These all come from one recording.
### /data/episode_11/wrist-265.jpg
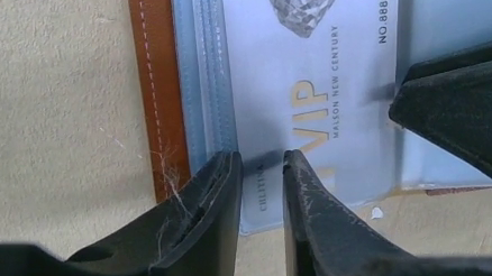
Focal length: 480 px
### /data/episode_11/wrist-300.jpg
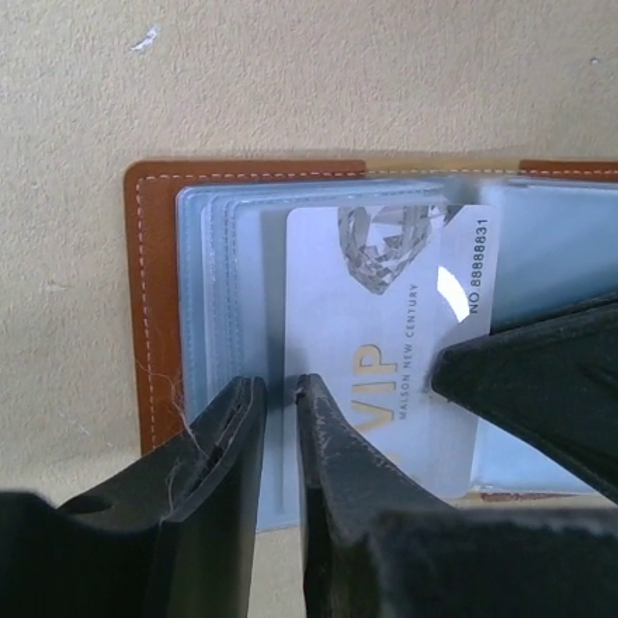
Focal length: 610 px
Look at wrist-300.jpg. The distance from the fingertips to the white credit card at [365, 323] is 1.1 in.
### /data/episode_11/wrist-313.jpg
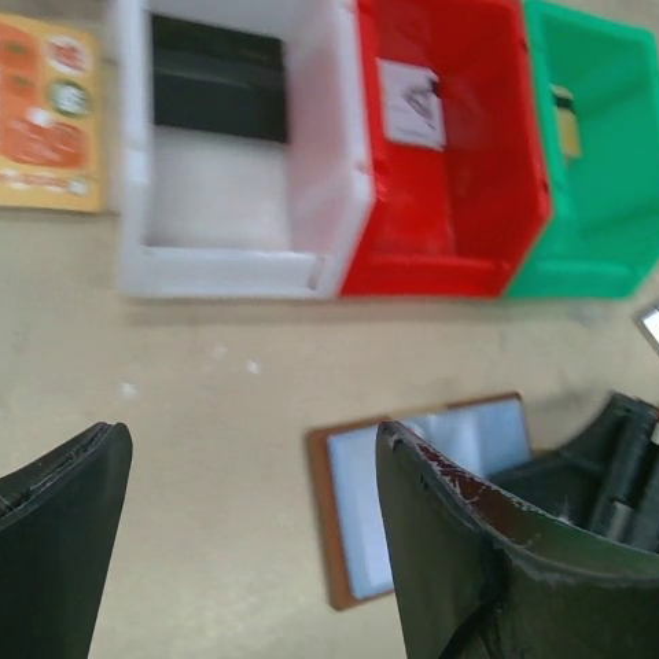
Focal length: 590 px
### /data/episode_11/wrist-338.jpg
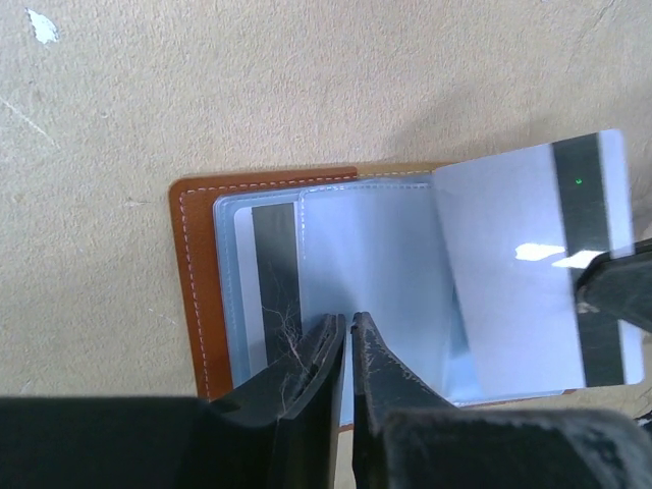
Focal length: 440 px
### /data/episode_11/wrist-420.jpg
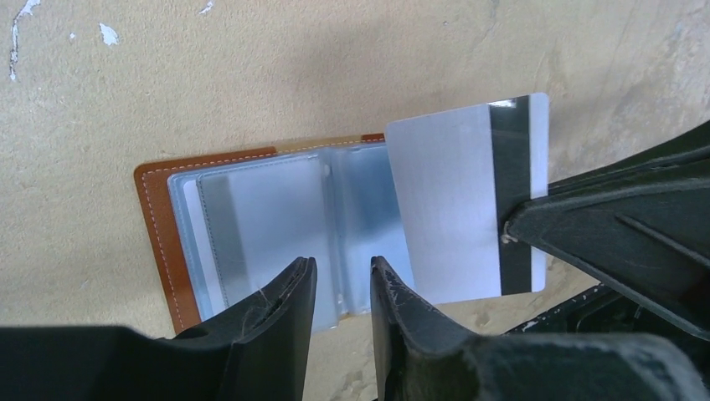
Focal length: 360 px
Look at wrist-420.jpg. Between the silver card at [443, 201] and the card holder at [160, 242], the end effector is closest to the silver card.
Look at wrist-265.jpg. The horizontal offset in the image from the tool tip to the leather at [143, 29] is 1.3 in to the left.
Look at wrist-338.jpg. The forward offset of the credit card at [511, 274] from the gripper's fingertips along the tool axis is 0.3 in.
